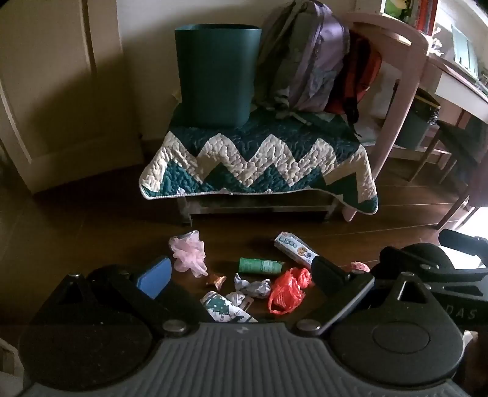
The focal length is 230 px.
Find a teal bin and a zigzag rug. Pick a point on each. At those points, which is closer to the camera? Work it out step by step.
Teal bin: at (217, 55), depth ≈ 45.7 cm
Zigzag rug: at (268, 156), depth ≈ 61.1 cm
Compare the depths: 45.7 < 61.1
Closer: teal bin
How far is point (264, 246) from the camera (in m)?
0.820
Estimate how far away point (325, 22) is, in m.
0.481
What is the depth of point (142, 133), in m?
1.055
